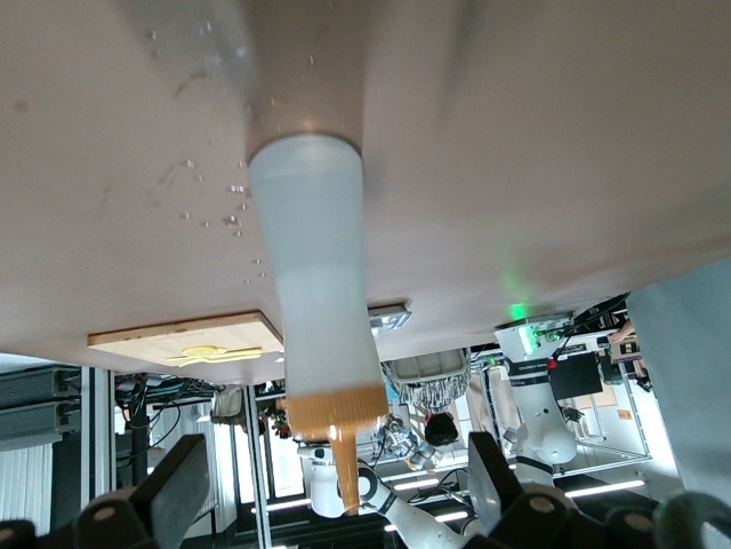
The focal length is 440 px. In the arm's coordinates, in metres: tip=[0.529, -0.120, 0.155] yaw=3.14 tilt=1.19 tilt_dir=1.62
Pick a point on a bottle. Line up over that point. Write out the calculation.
Bottle: pixel (313, 333)
Spot straight below the gripper: (295, 78)
Gap right in the picture ≈ -0.010 m, after correcting for the viewing angle (in raw pixels, the point is right of the landing spot)
Gap up in the picture ≈ -0.050 m
Picture right, in the arm's axes = (cos(yaw), sin(yaw)) = (cos(3.14), sin(3.14)) = (-1.000, 0.002)
Picture up, in the arm's axes = (-sin(yaw), cos(yaw)) = (-0.002, -1.000)
Move = gap right × picture right + gap up × picture up = -0.010 × (-1.000, 0.002) + (-0.050) × (-0.002, -1.000) = (0.010, 0.050) m
New position = tip + move = (0.529, -0.120) + (0.010, 0.050) = (0.539, -0.070) m
Length of the move = √(0.010² + 0.050²) = 0.051 m
Lined up before the move (within 0.02 m)? 0.051 ≥ 0.02, so no
